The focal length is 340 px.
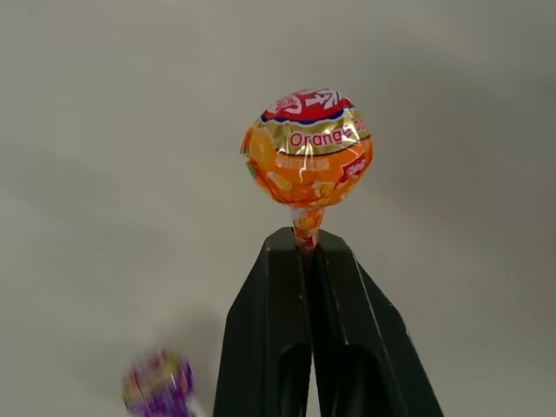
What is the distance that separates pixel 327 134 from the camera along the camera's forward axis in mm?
73

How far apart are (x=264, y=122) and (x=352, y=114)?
20 mm

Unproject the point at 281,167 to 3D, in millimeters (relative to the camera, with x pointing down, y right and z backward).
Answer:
(-9, 1, -74)

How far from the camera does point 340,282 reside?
69 mm

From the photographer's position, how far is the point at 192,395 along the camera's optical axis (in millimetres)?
147

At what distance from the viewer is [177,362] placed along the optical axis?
0.147 m

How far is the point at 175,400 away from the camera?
14.1 centimetres

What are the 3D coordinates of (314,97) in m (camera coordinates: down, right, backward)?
(-0.026, 0.008, -0.079)

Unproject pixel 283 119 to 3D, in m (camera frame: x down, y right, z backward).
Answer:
(-0.020, 0.001, -0.075)

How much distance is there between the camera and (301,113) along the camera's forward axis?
0.249 ft

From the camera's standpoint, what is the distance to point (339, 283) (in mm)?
69

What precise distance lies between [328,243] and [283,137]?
2.7 cm

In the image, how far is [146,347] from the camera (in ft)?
0.493

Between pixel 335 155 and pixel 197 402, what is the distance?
0.131 m

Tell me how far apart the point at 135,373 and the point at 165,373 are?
13 mm

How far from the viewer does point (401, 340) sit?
0.061 metres

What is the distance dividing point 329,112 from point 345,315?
0.142 ft
